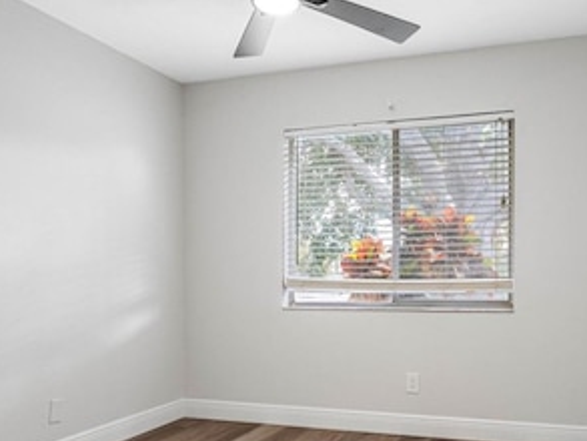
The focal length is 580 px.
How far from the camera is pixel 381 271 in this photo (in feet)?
12.3

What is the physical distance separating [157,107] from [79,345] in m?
1.70

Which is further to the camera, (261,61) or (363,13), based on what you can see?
(261,61)

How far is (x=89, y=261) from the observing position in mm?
3585

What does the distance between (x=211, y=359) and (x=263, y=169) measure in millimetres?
1418

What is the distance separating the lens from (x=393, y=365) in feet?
11.9

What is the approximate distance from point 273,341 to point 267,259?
0.57 metres

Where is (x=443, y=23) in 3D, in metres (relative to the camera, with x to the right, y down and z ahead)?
(0.85, -1.09, 3.20)

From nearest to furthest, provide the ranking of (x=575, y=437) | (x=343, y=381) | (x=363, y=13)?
(x=363, y=13), (x=575, y=437), (x=343, y=381)

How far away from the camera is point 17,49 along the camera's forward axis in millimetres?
3256

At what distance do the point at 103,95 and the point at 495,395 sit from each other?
9.91 feet

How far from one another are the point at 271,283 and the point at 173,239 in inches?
31.3

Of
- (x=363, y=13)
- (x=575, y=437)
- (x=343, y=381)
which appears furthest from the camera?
(x=343, y=381)

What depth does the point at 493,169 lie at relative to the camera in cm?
348

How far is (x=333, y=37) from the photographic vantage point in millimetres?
3462

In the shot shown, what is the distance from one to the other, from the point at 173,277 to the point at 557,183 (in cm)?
268

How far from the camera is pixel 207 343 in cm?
425

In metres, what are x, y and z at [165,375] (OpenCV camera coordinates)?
(-0.87, 1.10, 4.12)

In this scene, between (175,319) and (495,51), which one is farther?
(175,319)

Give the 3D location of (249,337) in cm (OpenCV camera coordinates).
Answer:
(-29, 84, 409)

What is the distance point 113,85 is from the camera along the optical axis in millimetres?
3855

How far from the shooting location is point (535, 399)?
3.22 meters
